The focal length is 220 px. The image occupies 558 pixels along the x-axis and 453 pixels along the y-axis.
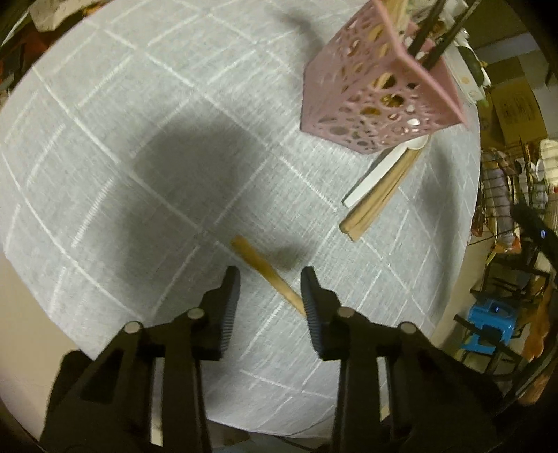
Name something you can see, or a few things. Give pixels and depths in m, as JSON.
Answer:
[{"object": "white plastic spoon", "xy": [379, 171], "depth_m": 0.168}, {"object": "single wooden chopstick", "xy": [268, 274], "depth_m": 0.141}, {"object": "pink perforated holder", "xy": [377, 91], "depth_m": 0.084}]

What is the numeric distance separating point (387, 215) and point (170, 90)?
208 mm

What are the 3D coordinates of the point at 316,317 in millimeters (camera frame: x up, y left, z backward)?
(-41, -19, -82)

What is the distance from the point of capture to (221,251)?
0.429ft

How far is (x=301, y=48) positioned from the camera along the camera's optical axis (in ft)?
0.492

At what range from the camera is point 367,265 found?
0.172 meters

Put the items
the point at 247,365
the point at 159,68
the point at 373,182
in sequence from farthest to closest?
the point at 373,182, the point at 247,365, the point at 159,68

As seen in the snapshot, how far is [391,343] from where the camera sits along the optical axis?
2.46 inches

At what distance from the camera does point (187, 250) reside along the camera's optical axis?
0.406ft

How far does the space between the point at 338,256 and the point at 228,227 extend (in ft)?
0.288

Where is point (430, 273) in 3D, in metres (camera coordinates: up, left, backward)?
(-0.069, -0.206, -0.213)

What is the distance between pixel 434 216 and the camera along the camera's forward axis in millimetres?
214

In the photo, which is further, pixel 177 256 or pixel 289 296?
pixel 289 296

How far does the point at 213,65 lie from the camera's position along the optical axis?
0.125 m

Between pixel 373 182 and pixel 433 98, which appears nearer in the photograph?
pixel 433 98

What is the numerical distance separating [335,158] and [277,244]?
3.21 inches

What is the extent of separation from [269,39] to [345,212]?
166 mm

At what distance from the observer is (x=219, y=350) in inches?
2.47
